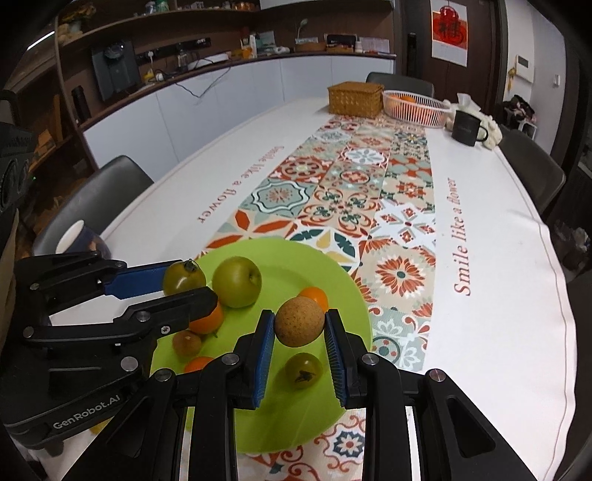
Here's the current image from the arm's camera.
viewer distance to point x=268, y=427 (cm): 13.8
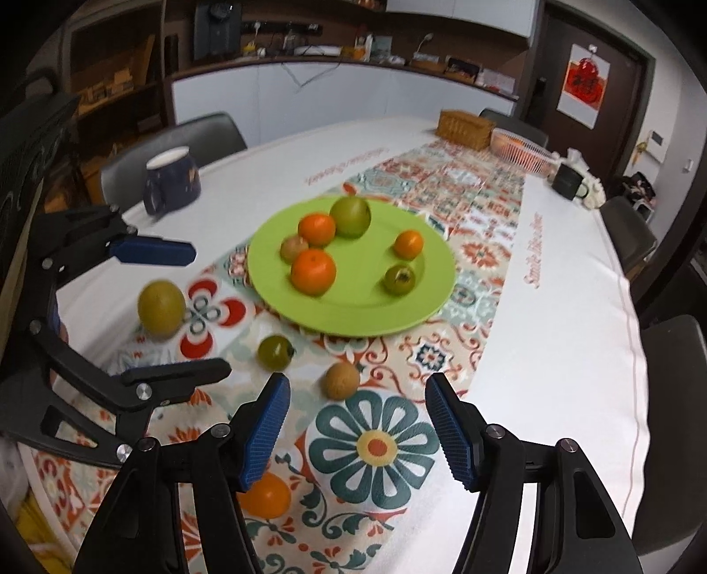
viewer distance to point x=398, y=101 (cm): 155.6
